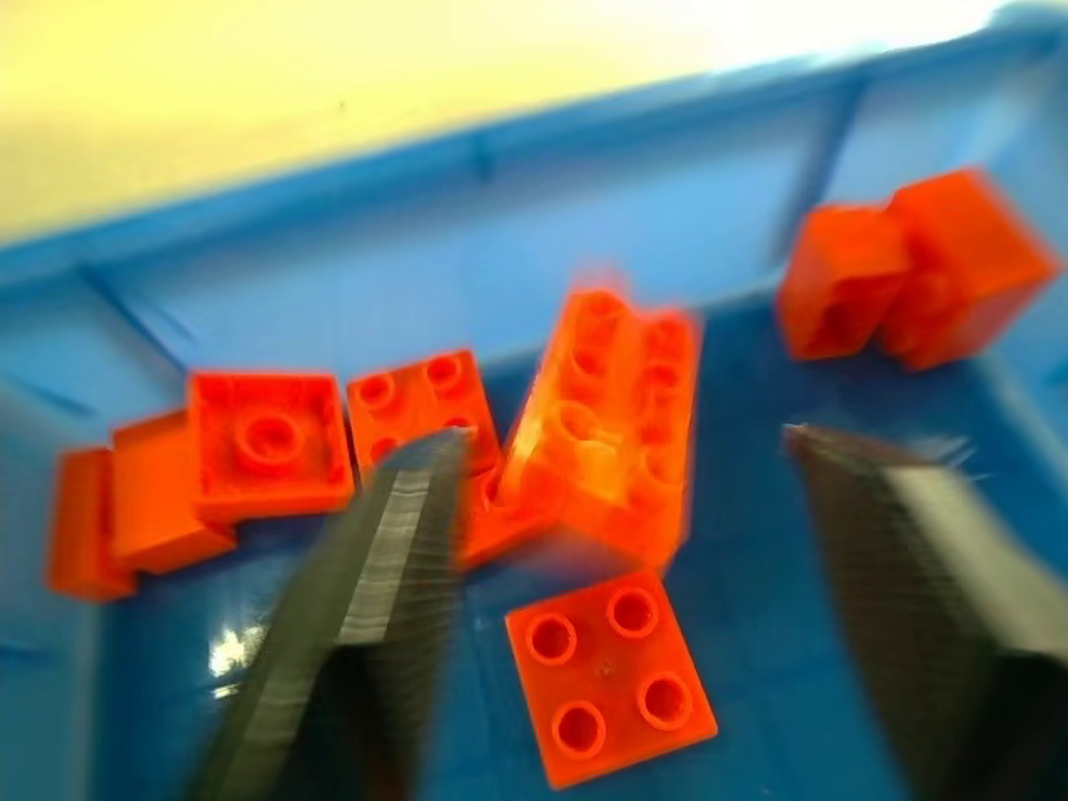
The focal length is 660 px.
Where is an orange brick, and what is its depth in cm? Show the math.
Position in the image: (84, 571)
Endpoints: (67, 454), (95, 601)
Apparent size = √((95 - 67)² + (601 - 454)²) = 150 px
True size ≈ 3.4 cm
Distance = focal length × true size / apparent size = 660 × 3.4 / 150 = 15.0 cm
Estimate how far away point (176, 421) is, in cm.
15.4
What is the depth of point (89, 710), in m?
0.14
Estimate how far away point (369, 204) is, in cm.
13.2
